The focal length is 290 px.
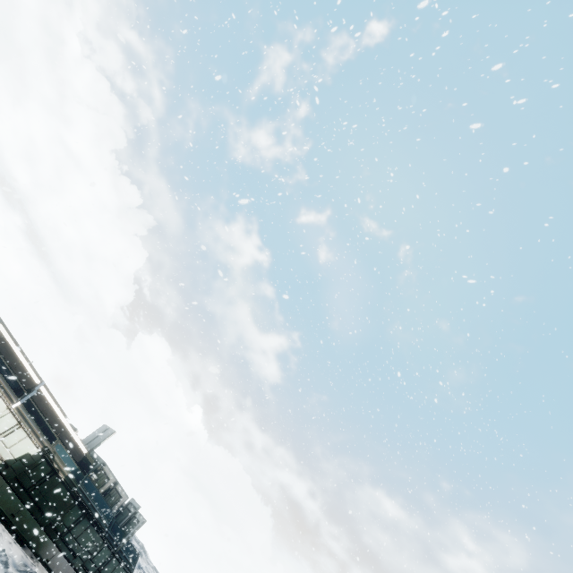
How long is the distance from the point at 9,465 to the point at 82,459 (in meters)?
5.04

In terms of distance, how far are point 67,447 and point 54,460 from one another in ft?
6.55

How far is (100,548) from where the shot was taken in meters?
18.6

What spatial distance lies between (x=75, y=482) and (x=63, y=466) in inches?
54.8

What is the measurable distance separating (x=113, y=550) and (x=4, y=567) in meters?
7.78

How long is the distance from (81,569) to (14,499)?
6.33 metres

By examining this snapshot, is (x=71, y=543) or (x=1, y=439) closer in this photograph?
(x=1, y=439)

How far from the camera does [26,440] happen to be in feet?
55.6

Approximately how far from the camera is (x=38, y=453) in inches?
679

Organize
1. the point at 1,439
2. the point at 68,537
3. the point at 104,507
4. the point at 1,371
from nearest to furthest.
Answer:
the point at 1,439 < the point at 68,537 < the point at 104,507 < the point at 1,371

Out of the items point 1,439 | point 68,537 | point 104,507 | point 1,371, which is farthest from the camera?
point 1,371

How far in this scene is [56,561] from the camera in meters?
17.1

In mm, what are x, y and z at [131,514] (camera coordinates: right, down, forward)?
(-11937, 17509, 22016)

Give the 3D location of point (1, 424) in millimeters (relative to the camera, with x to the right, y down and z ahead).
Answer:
(-16236, 7876, 16312)

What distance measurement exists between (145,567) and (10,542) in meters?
34.6

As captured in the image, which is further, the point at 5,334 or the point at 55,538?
the point at 5,334

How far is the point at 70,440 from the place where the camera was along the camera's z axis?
20.3m

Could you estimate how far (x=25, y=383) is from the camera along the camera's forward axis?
62.1 ft

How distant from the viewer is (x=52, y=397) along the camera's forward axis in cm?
2308

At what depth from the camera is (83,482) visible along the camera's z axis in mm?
18516

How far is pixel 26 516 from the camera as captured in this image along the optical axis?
16.5 m

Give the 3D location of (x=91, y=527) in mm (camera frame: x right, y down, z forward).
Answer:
(-12553, 15554, 18469)
